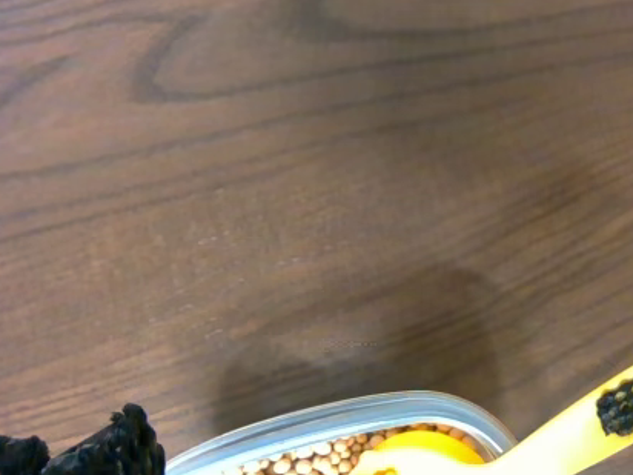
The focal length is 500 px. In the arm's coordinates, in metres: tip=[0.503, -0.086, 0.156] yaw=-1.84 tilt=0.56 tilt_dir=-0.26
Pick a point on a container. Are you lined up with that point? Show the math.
Container: pixel (366, 414)
Going straight down, the gripper lands at: (392, 392)
Error right in the picture ≈ -0.009 m
Error up in the picture ≈ -0.008 m
Picture right, in the arm's axes = (cos(yaw), sin(yaw)) = (cos(-1.84), sin(-1.84)) = (-0.266, -0.964)
Picture up, in the arm's axes = (-sin(yaw), cos(yaw)) = (0.964, -0.266)
Move = error right × picture right + error up × picture up = -0.009 × (-0.266, -0.964) + (-0.008) × (0.964, -0.266) = (-0.005, 0.011) m
New position = tip + move = (0.503, -0.086) + (-0.005, 0.011) = (0.498, -0.075) m
Distance to move = √((-0.005)² + 0.011²) = 0.012 m
Lined up (within 0.02 m)? 0.012 < 0.02, so yes
